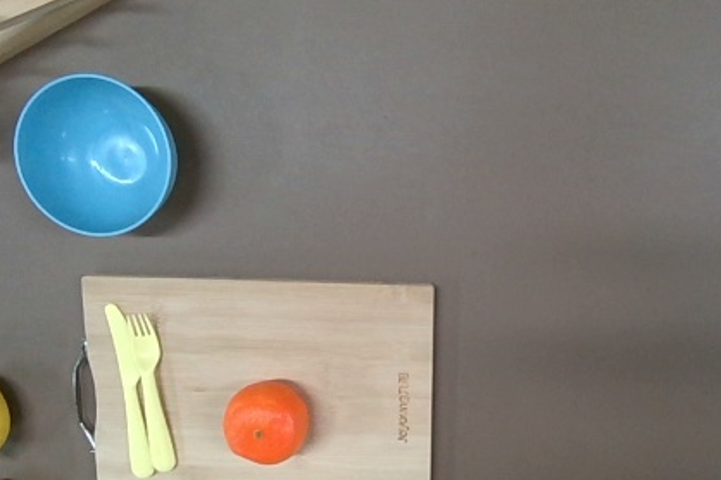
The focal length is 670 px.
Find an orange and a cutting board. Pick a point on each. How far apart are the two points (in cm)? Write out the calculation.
Orange: pixel (266, 423), depth ≈ 58.7 cm
Cutting board: pixel (349, 344), depth ≈ 63.2 cm
Gap in the image plane ≈ 9.3 cm
Depth gap = 63.2 - 58.7 = 4.5 cm
Distance = √(gap in the image plane² + depth gap²) = √(9.3² + 4.5²) = 10.3 cm
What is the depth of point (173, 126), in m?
0.61
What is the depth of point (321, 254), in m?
0.63
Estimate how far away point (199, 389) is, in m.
0.64
